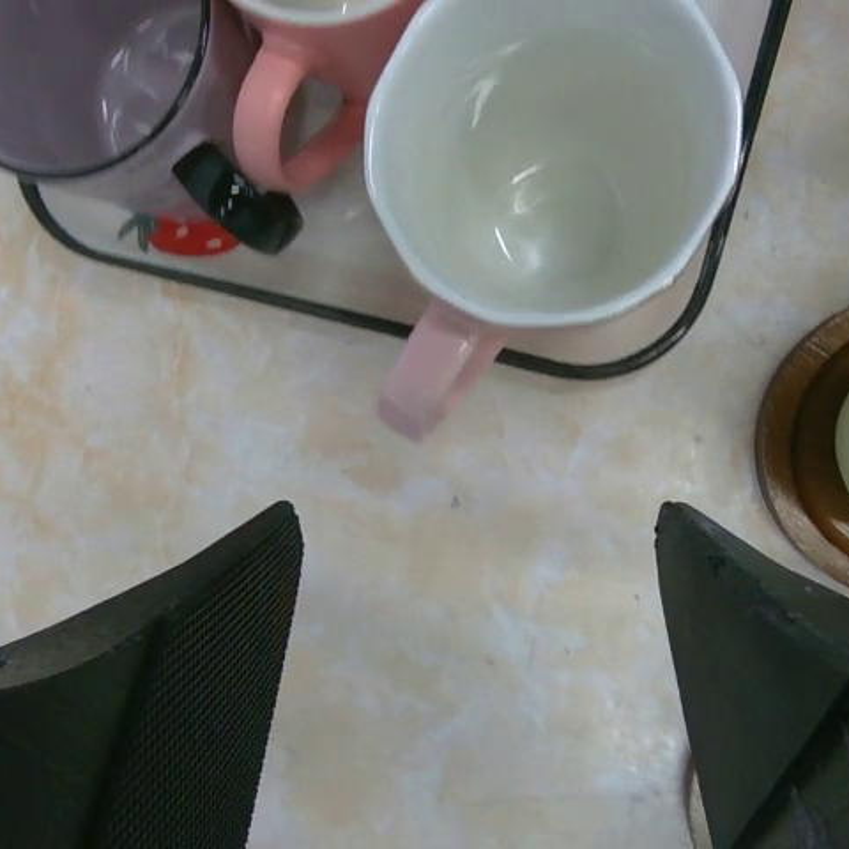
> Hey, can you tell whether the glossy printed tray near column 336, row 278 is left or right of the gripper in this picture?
Left.
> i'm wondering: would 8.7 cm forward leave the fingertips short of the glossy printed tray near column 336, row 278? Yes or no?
Yes.
